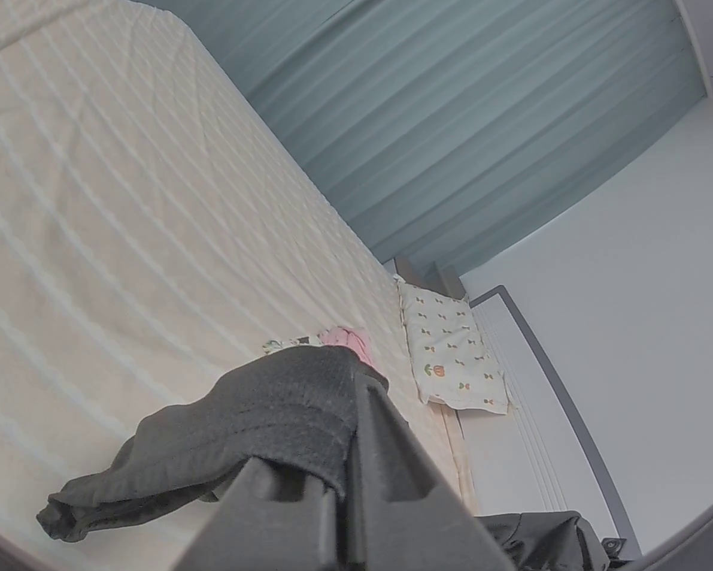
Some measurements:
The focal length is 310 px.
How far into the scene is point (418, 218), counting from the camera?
It's about 6 ft away.

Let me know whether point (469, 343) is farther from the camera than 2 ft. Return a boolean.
True

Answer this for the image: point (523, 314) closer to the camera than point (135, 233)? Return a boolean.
False

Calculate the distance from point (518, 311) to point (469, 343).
About 1 ft.

